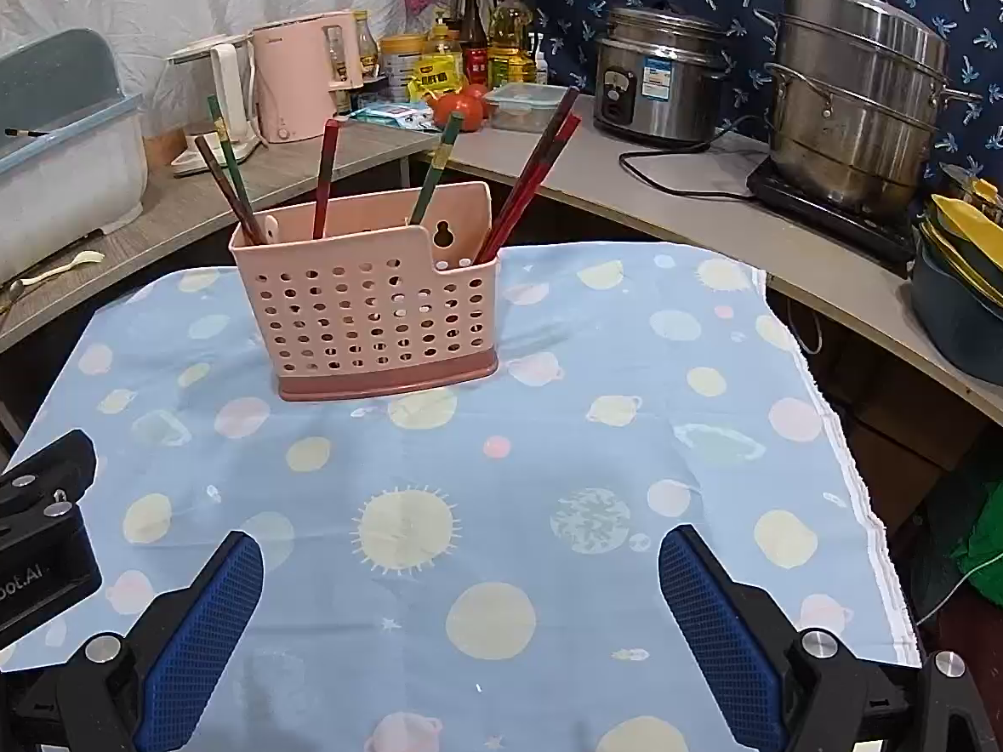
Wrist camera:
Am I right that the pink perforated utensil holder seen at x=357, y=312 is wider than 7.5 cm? yep
